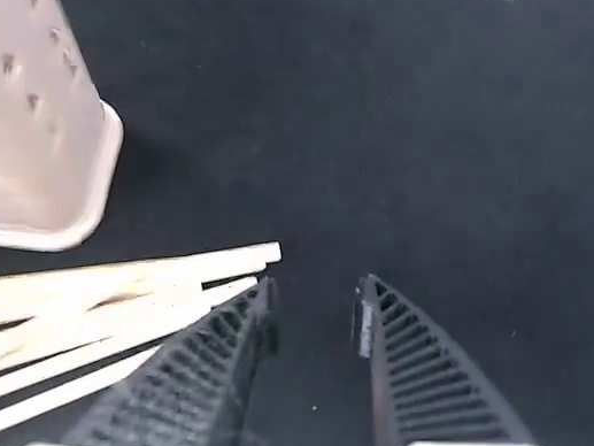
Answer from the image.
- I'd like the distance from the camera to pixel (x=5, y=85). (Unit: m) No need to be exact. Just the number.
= 0.15
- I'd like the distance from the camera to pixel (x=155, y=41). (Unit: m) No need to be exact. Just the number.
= 0.26
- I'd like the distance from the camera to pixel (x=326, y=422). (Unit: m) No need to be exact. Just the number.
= 0.19
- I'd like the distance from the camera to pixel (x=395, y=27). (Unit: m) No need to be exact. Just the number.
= 0.27
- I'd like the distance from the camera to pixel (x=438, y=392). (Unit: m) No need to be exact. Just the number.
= 0.09
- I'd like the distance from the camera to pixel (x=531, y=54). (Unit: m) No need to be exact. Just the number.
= 0.26
